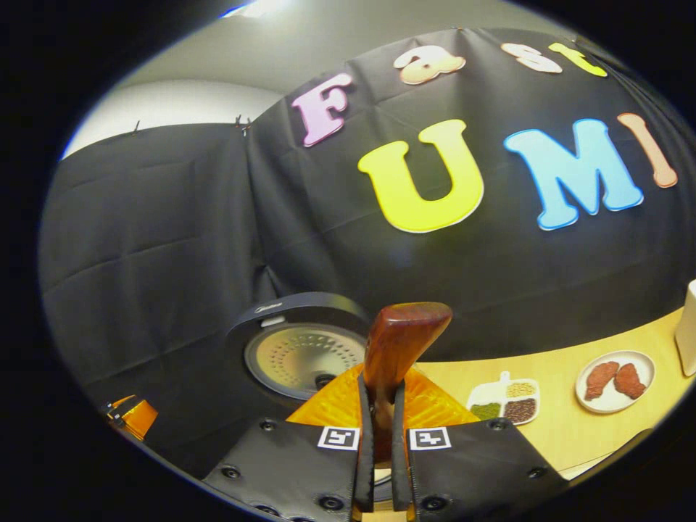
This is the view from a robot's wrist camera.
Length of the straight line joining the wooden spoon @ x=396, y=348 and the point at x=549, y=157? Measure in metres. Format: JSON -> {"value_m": 0.694}
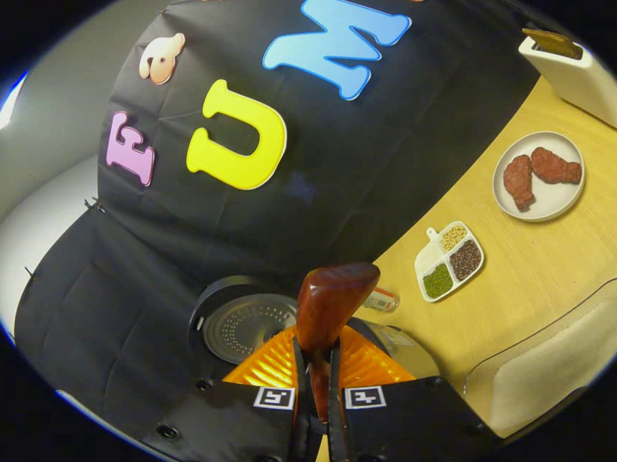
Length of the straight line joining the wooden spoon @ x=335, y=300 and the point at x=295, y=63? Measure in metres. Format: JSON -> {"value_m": 0.680}
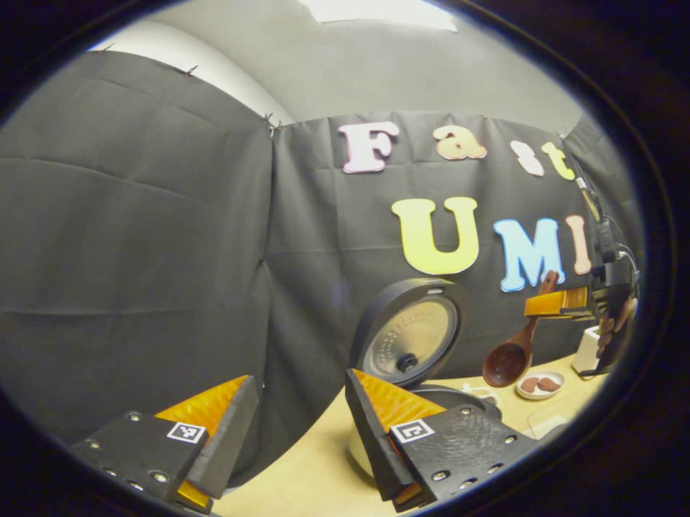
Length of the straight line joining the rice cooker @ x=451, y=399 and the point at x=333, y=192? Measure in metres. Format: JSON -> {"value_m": 0.940}
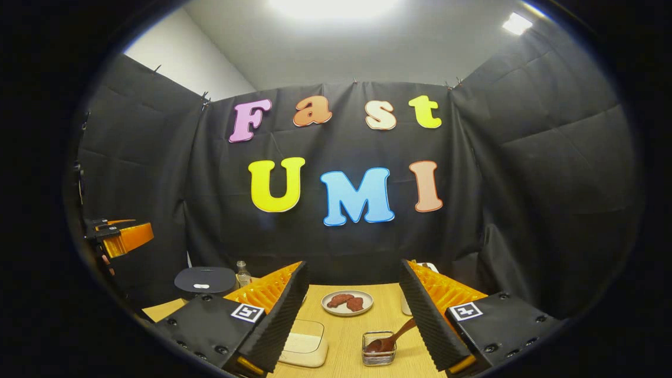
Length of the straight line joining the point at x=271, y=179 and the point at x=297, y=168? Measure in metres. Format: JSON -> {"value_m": 0.173}
